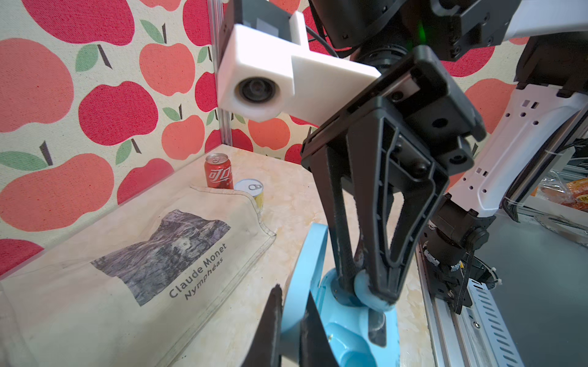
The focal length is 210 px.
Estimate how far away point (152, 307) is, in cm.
27.2
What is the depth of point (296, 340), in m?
0.070
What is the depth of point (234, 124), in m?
0.886
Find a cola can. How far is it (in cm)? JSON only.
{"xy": [219, 173], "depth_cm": 50.5}
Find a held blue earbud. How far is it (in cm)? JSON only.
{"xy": [362, 284], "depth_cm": 8.9}
